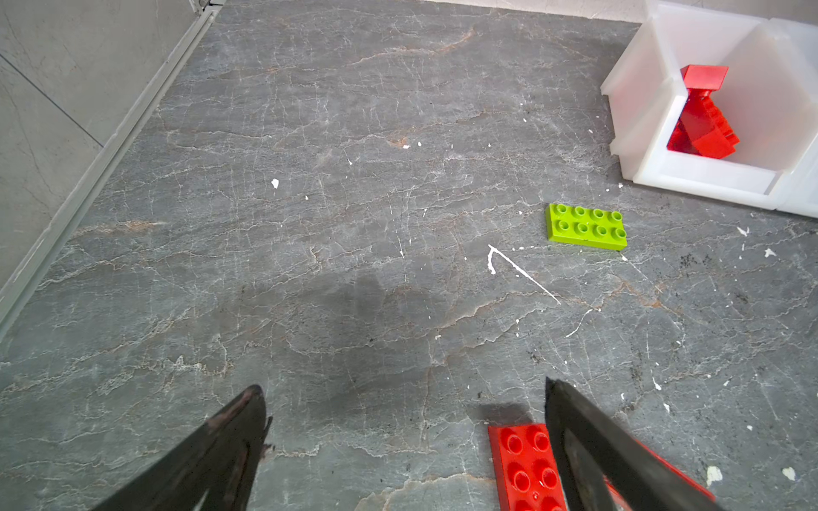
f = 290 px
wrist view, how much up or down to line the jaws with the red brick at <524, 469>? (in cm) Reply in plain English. Roughly 9.2 cm down.
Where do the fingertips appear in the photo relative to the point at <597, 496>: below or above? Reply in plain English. The fingertips appear above the point at <597, 496> in the photo.
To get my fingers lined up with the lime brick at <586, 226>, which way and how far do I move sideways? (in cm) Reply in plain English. Roughly 15.5 cm right for the lime brick at <586, 226>.
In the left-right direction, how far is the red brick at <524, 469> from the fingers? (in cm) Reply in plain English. Looks like 6.7 cm right.
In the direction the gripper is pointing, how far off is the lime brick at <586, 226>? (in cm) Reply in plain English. 16.1 cm ahead.
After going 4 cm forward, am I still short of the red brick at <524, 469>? No
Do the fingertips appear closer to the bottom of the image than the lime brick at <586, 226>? Yes.
